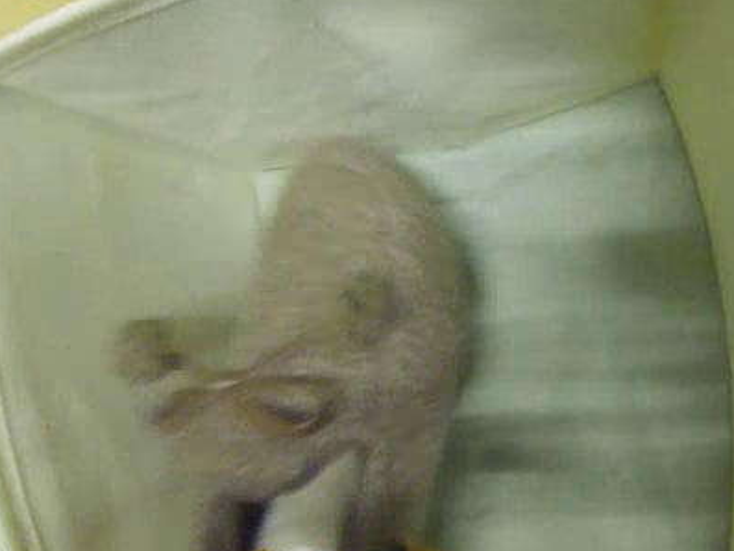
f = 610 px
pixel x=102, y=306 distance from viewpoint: 17.3 centimetres
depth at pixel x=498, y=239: 24.7 centimetres
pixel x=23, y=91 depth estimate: 14.5 centimetres
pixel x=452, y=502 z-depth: 24.4 centimetres
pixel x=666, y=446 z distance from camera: 21.4 centimetres
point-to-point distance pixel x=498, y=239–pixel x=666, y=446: 12.0 centimetres
